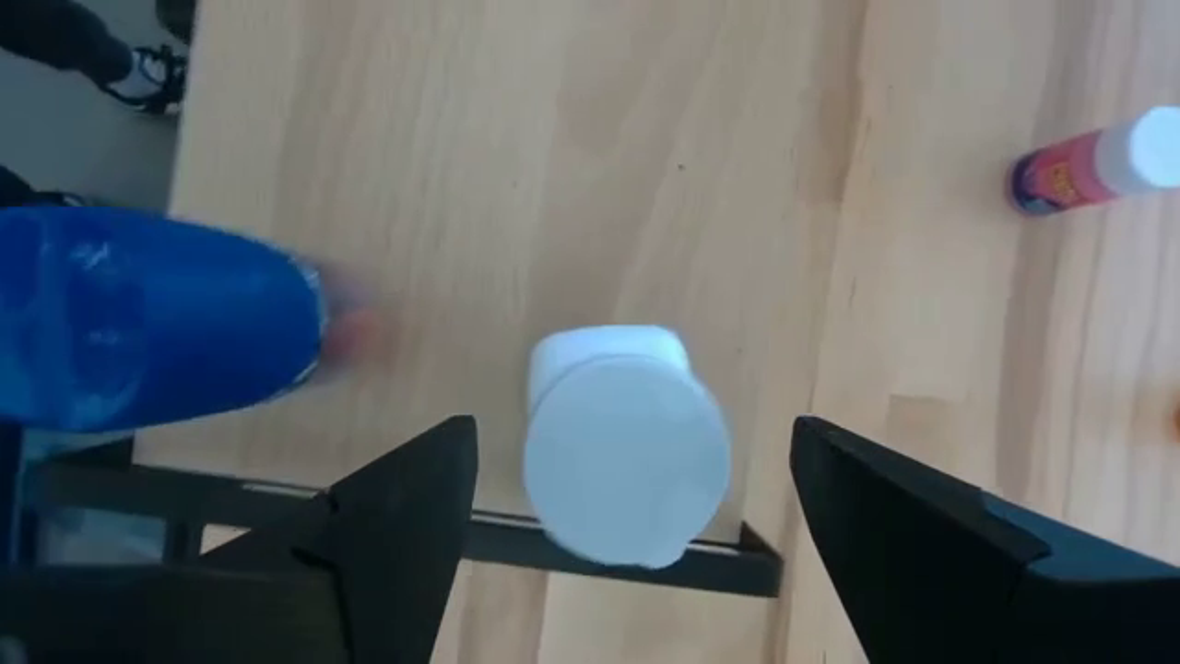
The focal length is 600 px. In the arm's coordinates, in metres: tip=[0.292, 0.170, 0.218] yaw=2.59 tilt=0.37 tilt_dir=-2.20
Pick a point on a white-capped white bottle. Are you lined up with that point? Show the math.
White-capped white bottle: at (624, 458)
Where the gripper would land: (643, 437)
Error right in the picture: about -0.004 m
Error up in the picture: about -0.003 m
Picture right, in the arm's axes = (cos(yaw), sin(yaw)) = (cos(2.59), sin(2.59)) = (-0.852, 0.524)
Picture up, in the arm's axes = (-sin(yaw), cos(yaw)) = (-0.524, -0.852)
Move = error right * picture right + error up * picture up = -0.004 * (-0.852, 0.524) + (-0.003) * (-0.524, -0.852) = (0.005, 0.000) m
New position = tip + move = (0.292, 0.170) + (0.005, 0.000) = (0.297, 0.170) m
Distance to move = sqrt(0.005^2 + 0.000^2) = 0.005 m
Lined up (within 0.02 m)? 0.005 < 0.02, so yes
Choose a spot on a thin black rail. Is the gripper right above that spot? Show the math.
Thin black rail: at (504, 541)
Where the gripper would land: (643, 437)
Error right in the picture: about -0.030 m
Error up in the picture: about -0.036 m
Picture right, in the arm's axes = (cos(yaw), sin(yaw)) = (cos(2.59), sin(2.59)) = (-0.852, 0.524)
Picture up, in the arm's axes = (-sin(yaw), cos(yaw)) = (-0.524, -0.852)
Move = error right * picture right + error up * picture up = -0.030 * (-0.852, 0.524) + (-0.036) * (-0.524, -0.852) = (0.044, 0.015) m
New position = tip + move = (0.292, 0.170) + (0.044, 0.015) = (0.336, 0.185) m
Distance to move = sqrt(0.044^2 + 0.015^2) = 0.046 m
Lined up (within 0.02 m)? 0.046 >= 0.02, so no
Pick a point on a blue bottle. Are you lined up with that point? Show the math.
Blue bottle: at (159, 342)
Where the gripper would land: (643, 437)
Error right in the picture: about -0.082 m
Error up in the picture: about 0.017 m
Picture right, in the arm's axes = (cos(yaw), sin(yaw)) = (cos(2.59), sin(2.59)) = (-0.852, 0.524)
Picture up, in the arm's axes = (-sin(yaw), cos(yaw)) = (-0.524, -0.852)
Move = error right * picture right + error up * picture up = -0.082 * (-0.852, 0.524) + 0.017 * (-0.524, -0.852) = (0.061, -0.057) m
New position = tip + move = (0.292, 0.170) + (0.061, -0.057) = (0.353, 0.113) m
Distance to move = sqrt(0.061^2 + (-0.057)^2) = 0.083 m
Lined up (within 0.02 m)? 0.083 >= 0.02, so no
